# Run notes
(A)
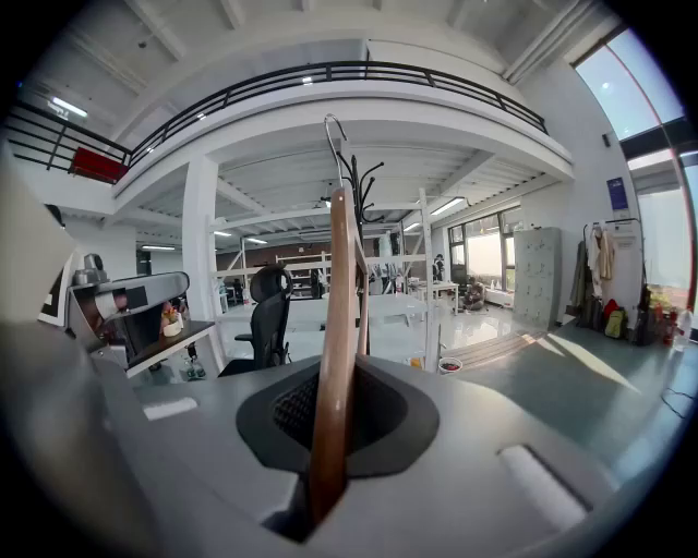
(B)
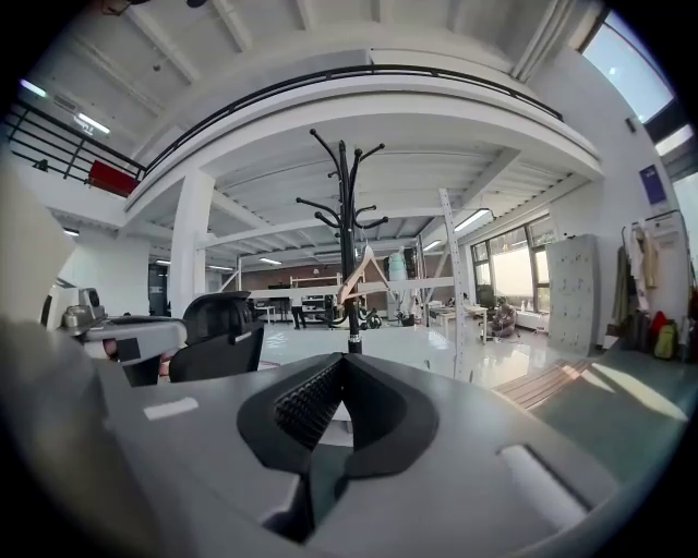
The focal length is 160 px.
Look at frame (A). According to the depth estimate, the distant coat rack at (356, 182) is 80 cm from the camera.
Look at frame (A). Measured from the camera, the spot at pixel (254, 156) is 160 cm away.
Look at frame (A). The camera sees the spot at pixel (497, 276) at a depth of 334 cm.
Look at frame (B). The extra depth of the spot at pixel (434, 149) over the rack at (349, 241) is 90 cm.
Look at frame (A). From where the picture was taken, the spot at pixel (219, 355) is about 112 cm away.
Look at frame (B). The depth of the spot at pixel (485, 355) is 216 cm.
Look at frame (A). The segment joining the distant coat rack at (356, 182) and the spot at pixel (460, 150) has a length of 205 cm.
